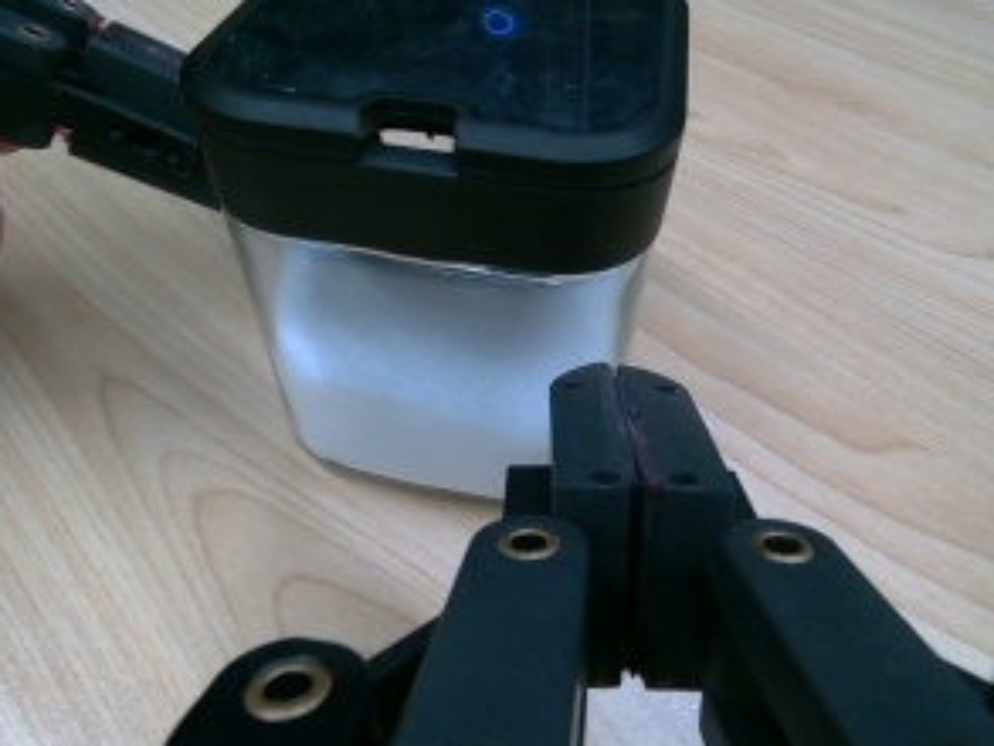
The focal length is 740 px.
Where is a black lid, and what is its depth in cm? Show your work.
Position in the image: (541, 76)
Edge pixels: (201, 133), (680, 133)
Size in the image = 680 − 201 = 479 px
Physical size ≈ 6.5 cm
Distance from the camera = focal length × physical size ÷ size in the image = 740 × 6.5 ÷ 479 = 10.0 cm
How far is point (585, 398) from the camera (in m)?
0.098
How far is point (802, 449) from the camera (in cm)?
17.6
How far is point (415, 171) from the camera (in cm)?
9.7
